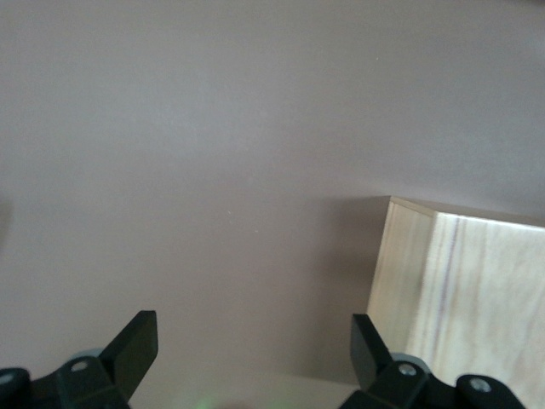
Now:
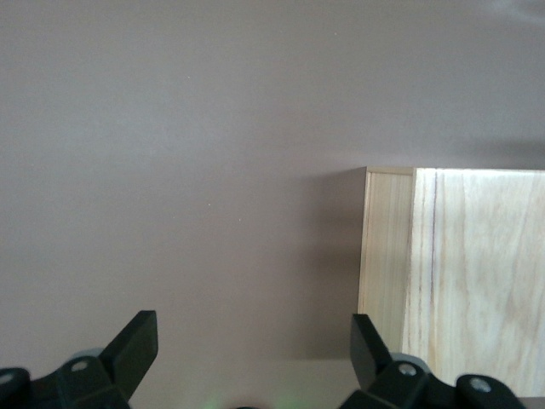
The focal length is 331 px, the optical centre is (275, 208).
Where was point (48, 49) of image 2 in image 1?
[100, 46]
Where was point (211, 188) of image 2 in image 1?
[234, 196]
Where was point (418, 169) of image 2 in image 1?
[439, 214]
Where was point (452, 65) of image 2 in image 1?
[496, 103]
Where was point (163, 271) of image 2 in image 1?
[178, 269]
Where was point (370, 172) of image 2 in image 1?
[393, 202]
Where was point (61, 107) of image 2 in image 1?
[104, 101]
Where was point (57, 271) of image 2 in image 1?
[80, 254]
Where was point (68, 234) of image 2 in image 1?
[95, 221]
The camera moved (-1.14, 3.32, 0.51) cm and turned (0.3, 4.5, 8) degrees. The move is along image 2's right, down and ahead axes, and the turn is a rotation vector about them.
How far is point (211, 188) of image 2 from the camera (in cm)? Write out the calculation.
Match in image 1: (234, 196)
Lens distortion: small
With the camera's turn undone = (234, 196) rotated by (-0.3, -4.5, -8) degrees = (206, 205)
Shift in y = 205 − 188 = 17 px
Pixels from centre = 205 − 208 = -3 px
Depth = (focal length × move down − pixels from centre × move ahead) ÷ shift = (331 × 3.32 − (-3) × 0.51) ÷ 17 = (1098.92 − (-1.53)) ÷ 17 = 1100.45 ÷ 17 = 64.7 cm
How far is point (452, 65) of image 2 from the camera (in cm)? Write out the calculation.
Match in image 1: (496, 103)
Lens distortion: small
With the camera's turn undone = (496, 103) rotated by (-0.3, -4.5, -8) degrees = (444, 83)
Shift in y = 83 − 65 = 18 px
Pixels from centre = 83 − 208 = -125 px
Depth = (focal length × move down − pixels from centre × move ahead) ÷ shift = (331 × 3.32 − (-125) × 0.51) ÷ 18 = (1098.92 − (-63.75)) ÷ 18 = 1162.67 ÷ 18 = 64.6 cm
